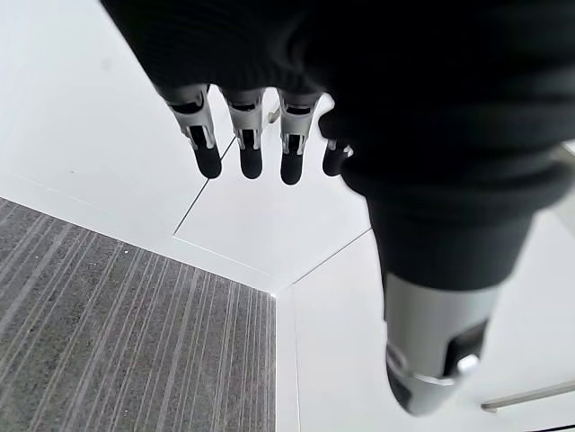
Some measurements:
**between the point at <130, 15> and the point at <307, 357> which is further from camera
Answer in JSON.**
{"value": "point at <307, 357>"}

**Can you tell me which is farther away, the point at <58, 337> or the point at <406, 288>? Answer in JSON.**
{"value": "point at <58, 337>"}

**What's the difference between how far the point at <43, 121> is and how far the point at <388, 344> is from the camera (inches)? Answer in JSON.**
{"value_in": 15.9}

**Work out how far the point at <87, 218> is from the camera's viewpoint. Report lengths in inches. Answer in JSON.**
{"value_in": 25.4}

